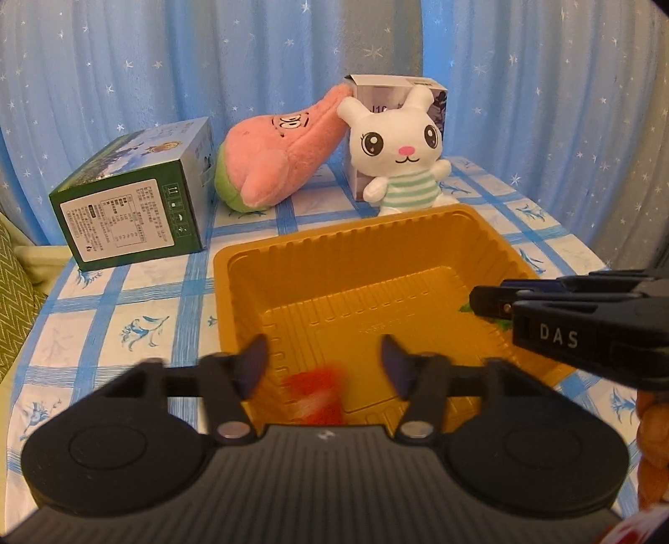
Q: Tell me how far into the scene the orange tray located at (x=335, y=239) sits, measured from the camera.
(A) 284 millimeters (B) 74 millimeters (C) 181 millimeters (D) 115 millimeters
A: A
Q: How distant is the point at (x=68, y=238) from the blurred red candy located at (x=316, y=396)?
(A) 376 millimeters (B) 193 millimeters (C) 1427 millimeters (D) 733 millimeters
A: A
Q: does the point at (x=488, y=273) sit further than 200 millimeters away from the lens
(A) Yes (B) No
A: A
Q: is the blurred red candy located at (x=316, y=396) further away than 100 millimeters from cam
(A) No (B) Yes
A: B
